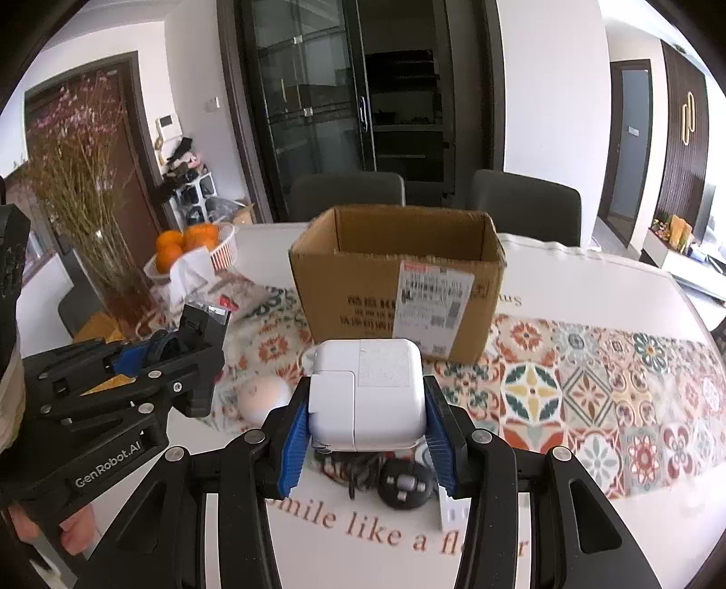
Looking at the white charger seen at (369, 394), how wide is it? I'd say 4.2 centimetres.
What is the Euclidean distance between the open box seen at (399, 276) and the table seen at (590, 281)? 48.0 centimetres
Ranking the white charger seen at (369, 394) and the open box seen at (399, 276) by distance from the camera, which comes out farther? My answer is the open box.
